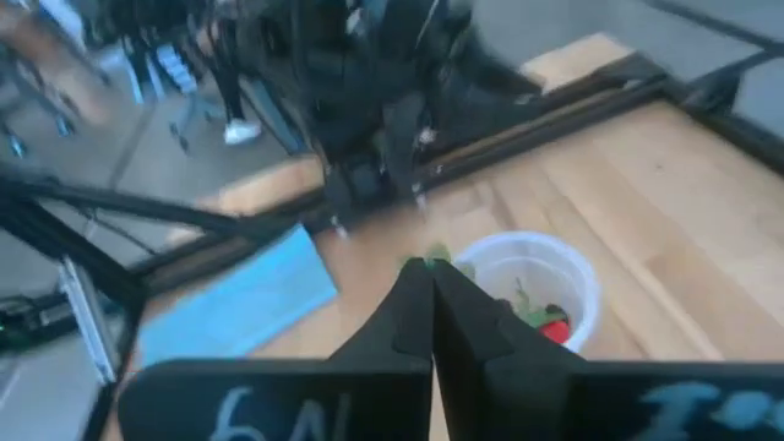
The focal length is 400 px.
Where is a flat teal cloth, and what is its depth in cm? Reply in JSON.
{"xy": [239, 300], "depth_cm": 48.4}
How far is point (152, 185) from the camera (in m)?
2.611
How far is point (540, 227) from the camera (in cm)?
41.2
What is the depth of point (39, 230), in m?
0.445
